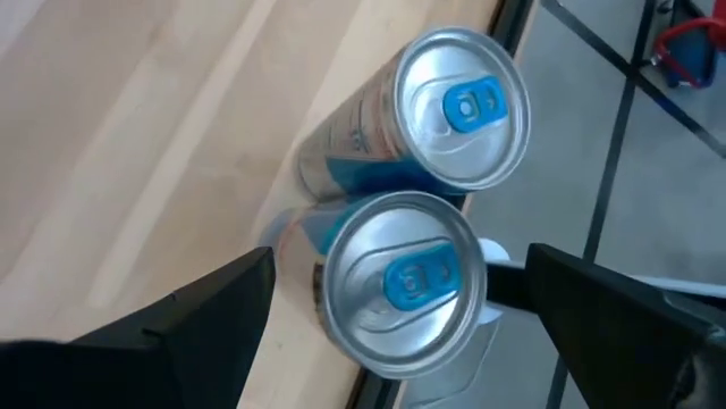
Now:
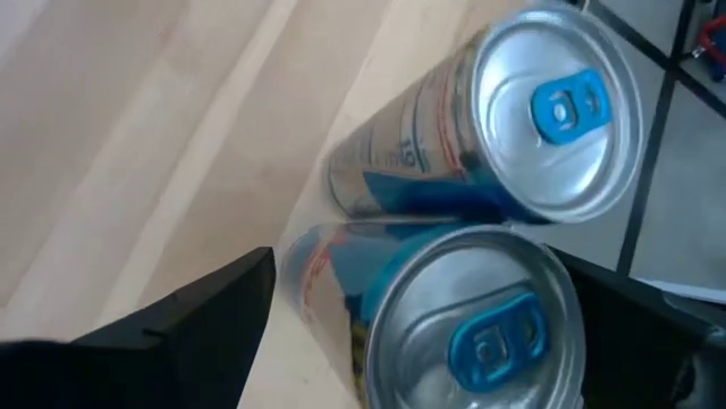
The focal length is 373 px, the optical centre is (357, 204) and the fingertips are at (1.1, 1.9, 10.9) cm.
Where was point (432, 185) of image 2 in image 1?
[375, 167]
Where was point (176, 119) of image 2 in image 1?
[161, 114]
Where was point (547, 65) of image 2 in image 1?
[457, 72]
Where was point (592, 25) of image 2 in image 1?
[491, 43]
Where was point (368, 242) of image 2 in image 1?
[325, 211]
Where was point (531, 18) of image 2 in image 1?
[444, 36]
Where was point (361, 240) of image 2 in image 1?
[321, 210]
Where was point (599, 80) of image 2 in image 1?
[499, 84]
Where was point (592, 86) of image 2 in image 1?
[492, 89]
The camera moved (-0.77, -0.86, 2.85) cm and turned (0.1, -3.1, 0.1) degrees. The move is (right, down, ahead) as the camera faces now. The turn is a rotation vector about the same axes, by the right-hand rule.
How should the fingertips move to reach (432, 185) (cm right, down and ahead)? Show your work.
Same point in image 1: (375, 167)
Lens distortion: small
Without the rotation = (375, 167) rotated by (-0.1, 3.1, -0.1) degrees = (395, 167)
Shift in x = 395 - 432 = -37 px
Pixels from centre = 395 - 357 = 38 px
Depth = (focal length * move right - pixels from centre * move ahead) / shift = (373 * (-0.77) - 38 * 2.85) / (-37) = (-287.21 - 108.3) / (-37) = -395.51 / (-37) = 10.7 cm
Right of the camera = (x - centre x) * depth / focal length = (432 - 357) * 10.7 / 373 = 2.2 cm
Down from the camera = (y - centre y) * depth / focal length = (185 - 204) * 10.7 / 373 = -0.5 cm
From the fingertips = (right, down, depth) - fingertips = (2.2, -0.5, 10.7) - (1.1, 1.9, 10.9) = (1.1, -2.4, -0.2) cm
Between the fingers? no
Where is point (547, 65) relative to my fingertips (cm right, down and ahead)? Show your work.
Same point in image 1: (457, 72)
Lens distortion: small
Without the rotation = (457, 72) rotated by (-0.1, 3.1, -0.1) degrees = (479, 70)
Shift in x = 479 - 547 = -68 px
Pixels from centre = 479 - 357 = 122 px
Depth = (focal length * move right - pixels from centre * move ahead) / shift = (373 * (-0.77) - 122 * 2.85) / (-68) = (-287.21 - 347.7) / (-68) = -634.91 / (-68) = 9.3 cm
Right of the camera = (x - centre x) * depth / focal length = (547 - 357) * 9.3 / 373 = 4.7 cm
Down from the camera = (y - centre y) * depth / focal length = (65 - 204) * 9.3 / 373 = -3.5 cm
From the fingertips = (right, down, depth) - fingertips = (4.7, -3.5, 9.3) - (1.1, 1.9, 10.9) = (3.6, -5.4, -1.6) cm
Between the fingers? no
